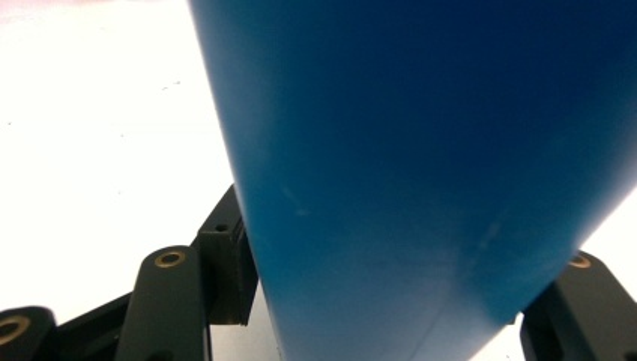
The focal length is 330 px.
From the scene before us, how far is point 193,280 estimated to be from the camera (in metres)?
0.065

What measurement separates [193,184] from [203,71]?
117mm

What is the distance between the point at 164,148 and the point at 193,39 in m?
0.140

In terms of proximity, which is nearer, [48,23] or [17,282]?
[17,282]

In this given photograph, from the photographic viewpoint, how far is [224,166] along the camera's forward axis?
0.637 ft

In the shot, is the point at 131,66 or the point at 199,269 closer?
the point at 199,269

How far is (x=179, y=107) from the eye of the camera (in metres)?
0.229

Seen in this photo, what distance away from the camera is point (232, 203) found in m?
0.093

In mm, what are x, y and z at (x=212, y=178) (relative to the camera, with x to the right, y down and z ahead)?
(-60, -1, 187)

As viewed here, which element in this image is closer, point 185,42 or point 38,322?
point 38,322

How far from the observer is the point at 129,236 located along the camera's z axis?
16.2 cm

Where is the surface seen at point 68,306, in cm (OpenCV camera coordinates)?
(-10.8, 5.4, 14.0)

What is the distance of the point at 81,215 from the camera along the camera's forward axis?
0.170 m

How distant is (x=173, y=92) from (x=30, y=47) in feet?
0.508

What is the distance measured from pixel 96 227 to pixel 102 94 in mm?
122

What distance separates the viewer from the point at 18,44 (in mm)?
284

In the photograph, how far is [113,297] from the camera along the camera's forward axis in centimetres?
14.3

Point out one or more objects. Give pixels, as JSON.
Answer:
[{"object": "blue bottle", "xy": [419, 164]}]
